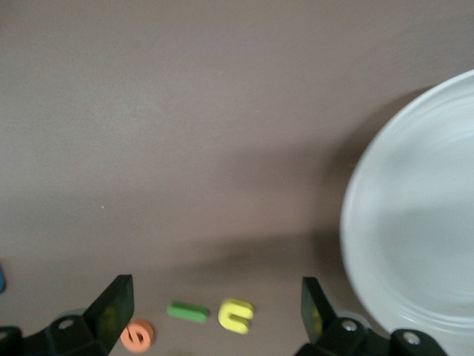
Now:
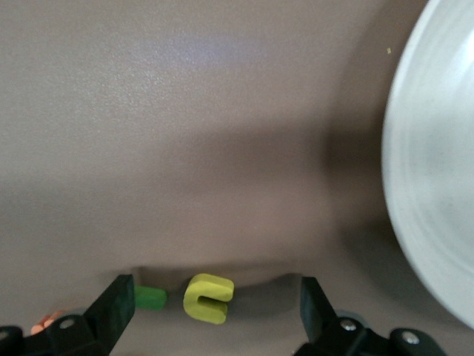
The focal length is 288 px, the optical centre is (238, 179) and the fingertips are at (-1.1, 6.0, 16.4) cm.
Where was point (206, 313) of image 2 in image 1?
[234, 326]
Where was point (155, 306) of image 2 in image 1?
[200, 320]
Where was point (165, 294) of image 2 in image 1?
[206, 311]
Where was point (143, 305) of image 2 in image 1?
[191, 318]
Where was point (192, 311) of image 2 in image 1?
[225, 324]
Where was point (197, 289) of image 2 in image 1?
[227, 308]
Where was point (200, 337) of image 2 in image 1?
[230, 342]
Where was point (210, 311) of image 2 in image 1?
[237, 325]
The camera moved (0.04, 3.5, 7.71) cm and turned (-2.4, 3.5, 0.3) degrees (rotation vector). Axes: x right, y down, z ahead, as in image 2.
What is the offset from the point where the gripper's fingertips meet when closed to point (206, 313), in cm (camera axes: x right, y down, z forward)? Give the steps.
Same point in image 1: (234, 326)
Lens distortion: small
With the camera's turn undone = (234, 326) rotated by (2.4, -3.5, -0.3) degrees = (217, 312)
Disparity in x = 217 - 206 = 11 px
Pixels from centre = 217 - 238 = -21 px
Depth = (focal length * move right - pixels from centre * move ahead) / disparity = (288 * 0.04 - (-21) * 7.71) / 11 = (11.52 - (-161.91)) / 11 = 173.43 / 11 = 15.8 cm
Right of the camera = (x - centre x) * depth / focal length = (206 - 238) * 15.8 / 288 = -1.8 cm
Down from the camera = (y - centre y) * depth / focal length = (313 - 179) * 15.8 / 288 = 7.4 cm
From the fingertips = (right, down, depth) - fingertips = (-1.8, 7.4, 15.8) - (-1.1, 6.0, 16.4) = (-0.7, 1.4, -0.6) cm
Would closing now pinch that exact spot? maybe
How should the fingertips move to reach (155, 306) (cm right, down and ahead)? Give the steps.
Same point in image 1: (200, 320)
Lens distortion: small
With the camera's turn undone = (200, 320) rotated by (2.4, -3.5, -0.3) degrees = (184, 307)
Disparity in x = 184 - 155 = 29 px
Pixels from centre = 184 - 238 = -54 px
Depth = (focal length * move right - pixels from centre * move ahead) / disparity = (288 * 0.04 - (-54) * 7.71) / 29 = (11.52 - (-416.34)) / 29 = 427.86 / 29 = 14.8 cm
Right of the camera = (x - centre x) * depth / focal length = (155 - 238) * 14.8 / 288 = -4.3 cm
Down from the camera = (y - centre y) * depth / focal length = (306 - 179) * 14.8 / 288 = 6.5 cm
From the fingertips = (right, down, depth) - fingertips = (-4.3, 6.5, 14.8) - (-1.1, 6.0, 16.4) = (-3.2, 0.5, -1.6) cm
Would closing now pinch that exact spot? maybe
